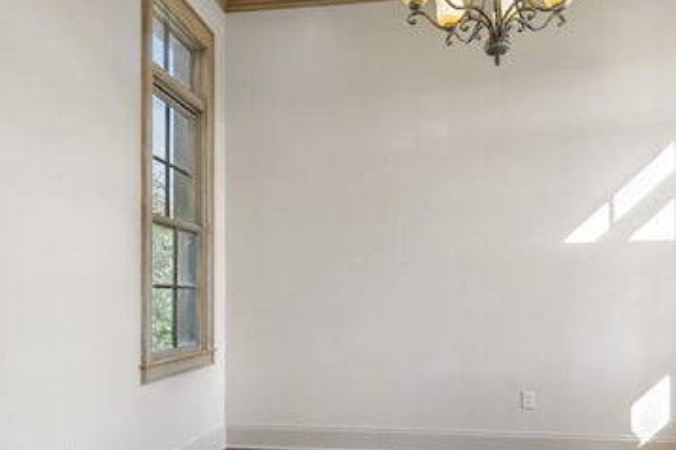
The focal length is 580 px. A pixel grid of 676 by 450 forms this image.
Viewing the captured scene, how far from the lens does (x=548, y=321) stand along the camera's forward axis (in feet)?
12.5

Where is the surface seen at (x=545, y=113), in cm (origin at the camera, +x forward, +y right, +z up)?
(397, 141, 74)

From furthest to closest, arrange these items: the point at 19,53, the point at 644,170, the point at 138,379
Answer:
the point at 644,170 > the point at 138,379 > the point at 19,53

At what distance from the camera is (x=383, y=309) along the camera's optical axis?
4046 mm

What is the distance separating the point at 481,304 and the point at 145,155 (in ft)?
7.60

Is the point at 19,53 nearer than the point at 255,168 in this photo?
Yes

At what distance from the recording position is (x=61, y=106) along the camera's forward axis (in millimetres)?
2528

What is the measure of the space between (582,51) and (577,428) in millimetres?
2531

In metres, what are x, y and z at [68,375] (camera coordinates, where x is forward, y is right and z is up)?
(2.44, -1.13, -0.64)

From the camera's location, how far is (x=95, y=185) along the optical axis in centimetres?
274

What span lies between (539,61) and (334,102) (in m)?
1.43

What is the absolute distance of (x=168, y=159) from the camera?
3.67 metres

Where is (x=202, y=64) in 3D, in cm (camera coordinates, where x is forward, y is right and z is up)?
(413, -92, 107)

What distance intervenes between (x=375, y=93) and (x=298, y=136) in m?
0.63

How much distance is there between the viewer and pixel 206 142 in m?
4.09

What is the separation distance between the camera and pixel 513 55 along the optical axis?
13.3 ft

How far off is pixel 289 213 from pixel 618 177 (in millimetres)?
2267

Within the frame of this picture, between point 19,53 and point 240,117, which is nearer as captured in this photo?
point 19,53

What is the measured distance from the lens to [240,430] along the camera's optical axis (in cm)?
412

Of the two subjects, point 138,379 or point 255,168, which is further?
point 255,168

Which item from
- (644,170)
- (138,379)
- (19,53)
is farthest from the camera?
(644,170)

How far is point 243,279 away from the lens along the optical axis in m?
4.27

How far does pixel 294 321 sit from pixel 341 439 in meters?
0.91
